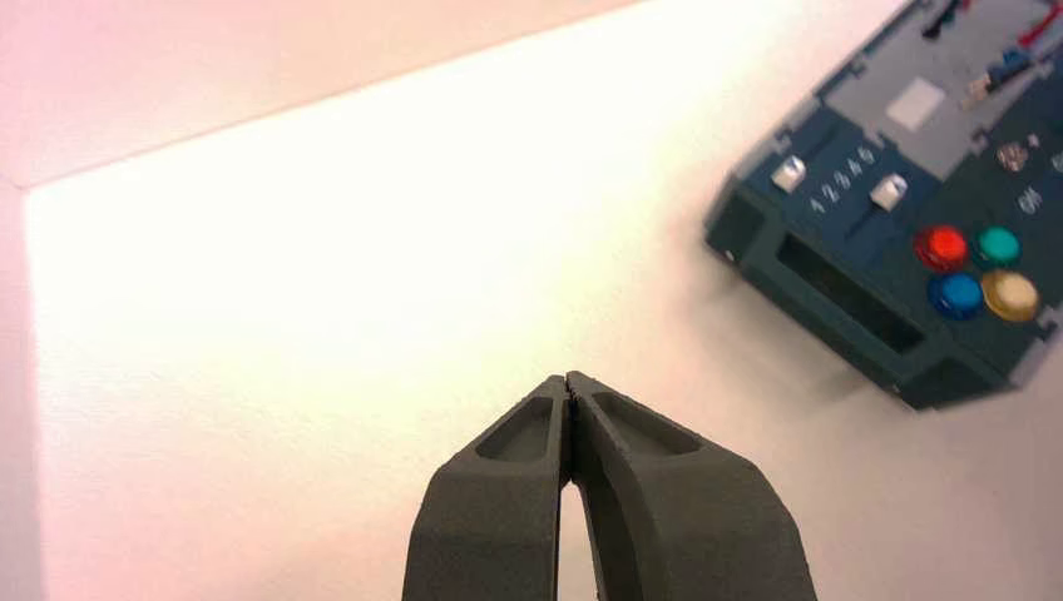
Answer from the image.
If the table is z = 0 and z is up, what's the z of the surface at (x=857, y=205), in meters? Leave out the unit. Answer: 0.085
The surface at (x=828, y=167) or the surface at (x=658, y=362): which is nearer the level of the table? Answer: surface at (x=658, y=362)
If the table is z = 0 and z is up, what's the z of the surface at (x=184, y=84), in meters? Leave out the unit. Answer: 0.053
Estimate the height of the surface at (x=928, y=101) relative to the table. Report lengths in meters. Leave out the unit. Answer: 0.084
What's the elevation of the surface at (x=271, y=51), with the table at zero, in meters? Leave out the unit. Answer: 0.058
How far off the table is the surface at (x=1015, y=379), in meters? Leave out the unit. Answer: 0.085
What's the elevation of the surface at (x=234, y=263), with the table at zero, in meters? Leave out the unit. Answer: 0.000
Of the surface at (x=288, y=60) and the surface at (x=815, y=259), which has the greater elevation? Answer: surface at (x=815, y=259)
